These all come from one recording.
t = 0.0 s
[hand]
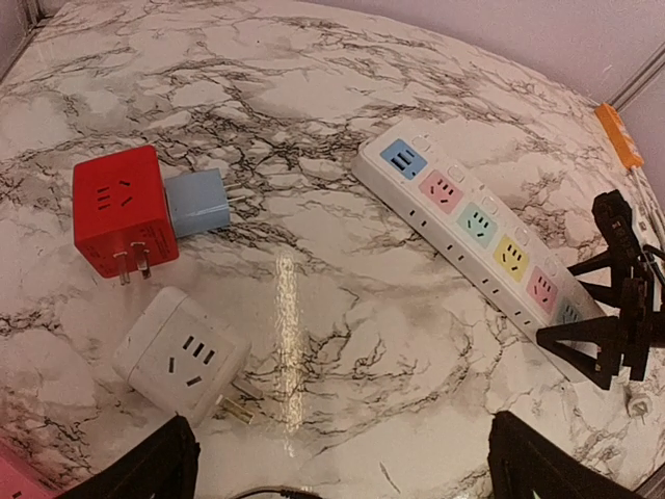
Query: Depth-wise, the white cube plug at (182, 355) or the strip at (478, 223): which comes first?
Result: The white cube plug
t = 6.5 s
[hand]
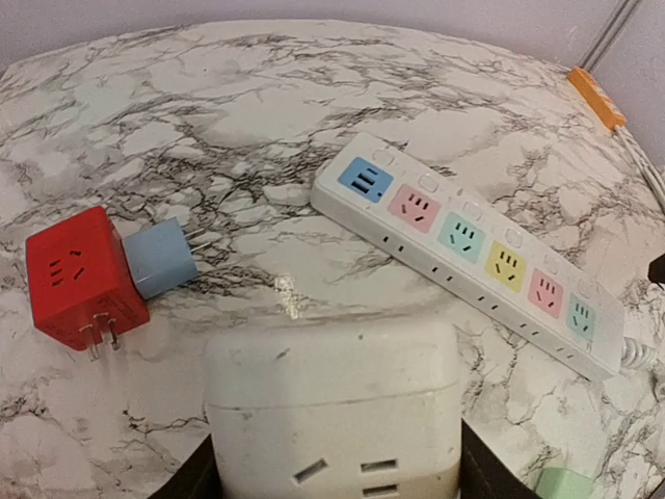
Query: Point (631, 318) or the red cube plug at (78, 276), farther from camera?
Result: Point (631, 318)
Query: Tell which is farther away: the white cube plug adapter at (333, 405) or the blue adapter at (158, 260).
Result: The blue adapter
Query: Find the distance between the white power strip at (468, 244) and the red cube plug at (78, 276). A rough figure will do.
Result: 25 cm
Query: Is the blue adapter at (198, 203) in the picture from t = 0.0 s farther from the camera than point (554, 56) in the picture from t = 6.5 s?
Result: Nope
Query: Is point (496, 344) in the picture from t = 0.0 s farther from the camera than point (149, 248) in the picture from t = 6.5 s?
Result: Yep
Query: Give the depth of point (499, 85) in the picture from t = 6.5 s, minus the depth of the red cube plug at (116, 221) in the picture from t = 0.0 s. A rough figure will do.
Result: 28 cm
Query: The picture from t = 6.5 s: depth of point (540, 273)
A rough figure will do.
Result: 25 cm
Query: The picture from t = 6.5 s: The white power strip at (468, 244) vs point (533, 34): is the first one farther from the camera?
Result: Nope
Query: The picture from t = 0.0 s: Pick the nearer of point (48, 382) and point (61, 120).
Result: Point (48, 382)
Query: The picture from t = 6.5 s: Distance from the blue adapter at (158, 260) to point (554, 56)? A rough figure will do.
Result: 84 cm
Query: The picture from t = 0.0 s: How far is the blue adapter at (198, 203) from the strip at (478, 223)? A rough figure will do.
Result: 22 cm
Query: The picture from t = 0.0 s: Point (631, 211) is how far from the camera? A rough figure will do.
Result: 19 cm
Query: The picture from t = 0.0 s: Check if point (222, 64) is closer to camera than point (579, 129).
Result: Yep
